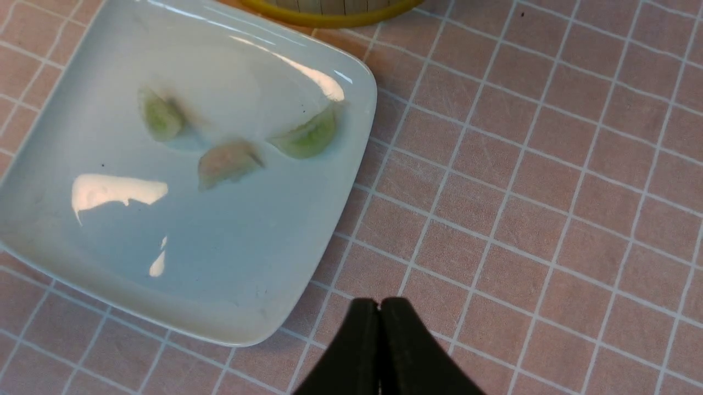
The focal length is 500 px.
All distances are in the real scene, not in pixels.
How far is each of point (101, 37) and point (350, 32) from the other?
195mm

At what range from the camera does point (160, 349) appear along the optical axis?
1.178 ft

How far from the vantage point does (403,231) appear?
0.374 metres

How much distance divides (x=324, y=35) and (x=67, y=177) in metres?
0.228

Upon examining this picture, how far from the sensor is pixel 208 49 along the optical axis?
1.311 feet

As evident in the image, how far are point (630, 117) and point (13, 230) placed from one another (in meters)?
0.473

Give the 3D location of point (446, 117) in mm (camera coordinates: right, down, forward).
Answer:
(66, -71, 394)

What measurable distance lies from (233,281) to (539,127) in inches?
10.30

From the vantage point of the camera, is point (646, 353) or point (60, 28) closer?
point (646, 353)

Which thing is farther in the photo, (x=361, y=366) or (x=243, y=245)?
(x=243, y=245)

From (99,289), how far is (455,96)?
302 mm

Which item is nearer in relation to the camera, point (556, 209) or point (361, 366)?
point (361, 366)

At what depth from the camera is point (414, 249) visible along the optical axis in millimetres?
372

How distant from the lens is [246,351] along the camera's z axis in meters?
0.357

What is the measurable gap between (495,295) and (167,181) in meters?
0.259

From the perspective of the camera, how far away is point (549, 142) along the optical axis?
15.31 inches

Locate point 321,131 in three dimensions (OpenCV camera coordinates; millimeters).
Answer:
(-31, -57, 377)

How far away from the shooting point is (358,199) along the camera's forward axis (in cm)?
37.9

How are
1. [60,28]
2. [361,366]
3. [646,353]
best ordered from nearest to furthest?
[361,366], [646,353], [60,28]

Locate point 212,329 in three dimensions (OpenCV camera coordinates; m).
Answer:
(-0.104, 0.086, 0.348)

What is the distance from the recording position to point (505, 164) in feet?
1.264

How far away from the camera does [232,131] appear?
387 mm

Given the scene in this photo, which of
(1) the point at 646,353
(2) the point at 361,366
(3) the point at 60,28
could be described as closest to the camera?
(2) the point at 361,366
